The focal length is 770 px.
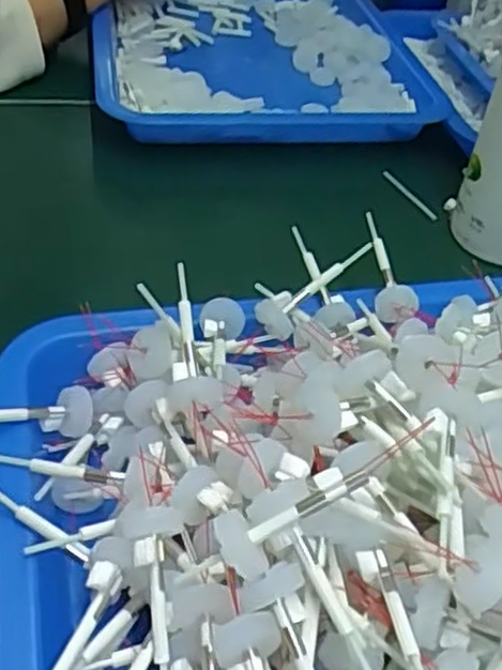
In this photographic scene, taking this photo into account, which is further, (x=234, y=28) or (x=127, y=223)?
(x=234, y=28)

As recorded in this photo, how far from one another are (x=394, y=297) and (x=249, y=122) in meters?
0.223

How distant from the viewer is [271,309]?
361 mm

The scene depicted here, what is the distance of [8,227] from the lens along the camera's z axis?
57.7 centimetres

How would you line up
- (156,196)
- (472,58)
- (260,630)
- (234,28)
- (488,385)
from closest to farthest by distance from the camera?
(260,630) < (488,385) < (156,196) < (472,58) < (234,28)

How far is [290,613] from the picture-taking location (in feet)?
0.784

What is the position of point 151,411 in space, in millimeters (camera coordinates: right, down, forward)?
(-41, 31, 321)

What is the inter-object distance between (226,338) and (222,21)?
1.557 ft

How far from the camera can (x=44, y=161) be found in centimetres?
58.1

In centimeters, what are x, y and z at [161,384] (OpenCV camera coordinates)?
(-3.7, 2.0, 32.0)

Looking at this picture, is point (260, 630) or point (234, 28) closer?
point (260, 630)

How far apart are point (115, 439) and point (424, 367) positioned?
13.8 centimetres

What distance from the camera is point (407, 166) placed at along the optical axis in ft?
1.817

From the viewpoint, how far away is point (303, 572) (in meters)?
0.241

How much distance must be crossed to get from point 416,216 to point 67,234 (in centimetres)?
25.0

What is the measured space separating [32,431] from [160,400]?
0.056 meters

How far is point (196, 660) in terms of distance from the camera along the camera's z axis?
25.3 cm

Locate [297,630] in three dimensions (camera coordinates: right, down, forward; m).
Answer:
(0.014, 0.090, 0.239)

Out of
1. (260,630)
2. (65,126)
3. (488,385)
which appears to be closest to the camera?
(260,630)

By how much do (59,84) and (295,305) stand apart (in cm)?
33.9

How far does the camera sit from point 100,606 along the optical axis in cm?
25.6

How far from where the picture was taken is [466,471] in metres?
0.261
